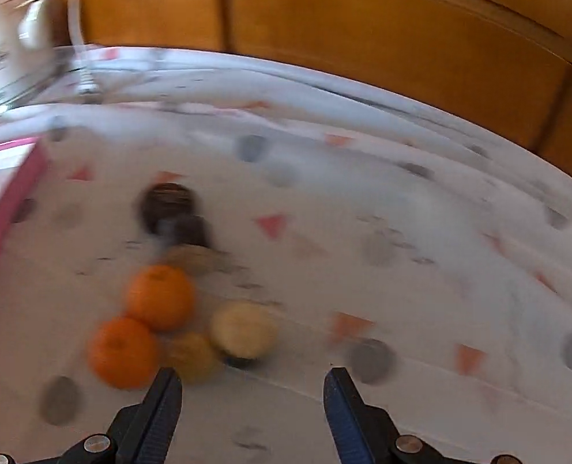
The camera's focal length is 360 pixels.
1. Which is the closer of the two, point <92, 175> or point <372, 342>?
Point <372, 342>
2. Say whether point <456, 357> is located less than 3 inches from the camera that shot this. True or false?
False
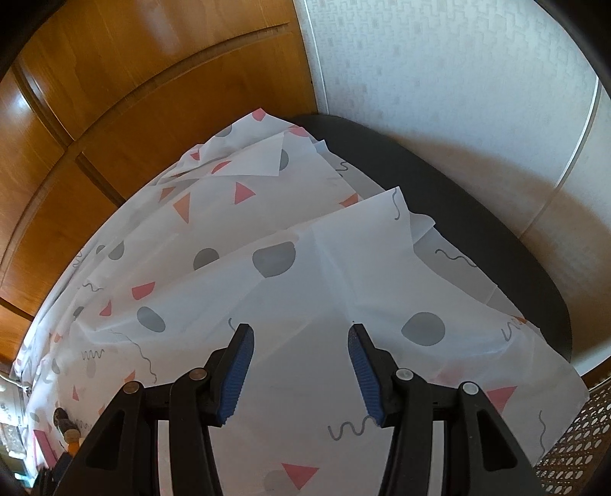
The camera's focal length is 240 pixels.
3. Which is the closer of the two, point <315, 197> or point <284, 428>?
Point <284, 428>
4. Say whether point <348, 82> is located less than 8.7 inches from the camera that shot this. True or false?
False
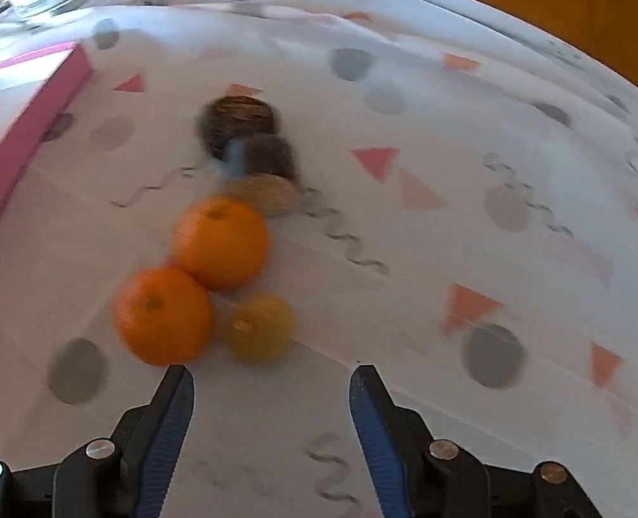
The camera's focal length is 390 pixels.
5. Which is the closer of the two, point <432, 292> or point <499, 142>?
Point <432, 292>
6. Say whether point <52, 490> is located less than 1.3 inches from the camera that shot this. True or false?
False
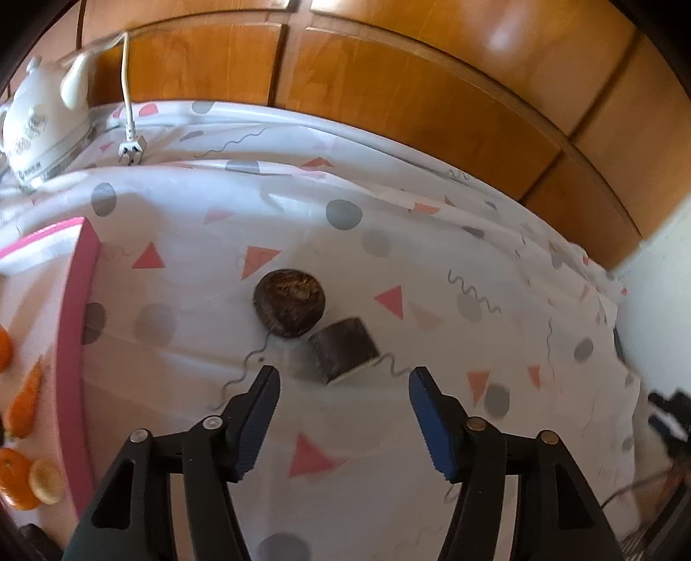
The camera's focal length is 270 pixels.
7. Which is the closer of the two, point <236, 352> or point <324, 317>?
Point <236, 352>
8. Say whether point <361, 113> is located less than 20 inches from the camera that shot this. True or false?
True
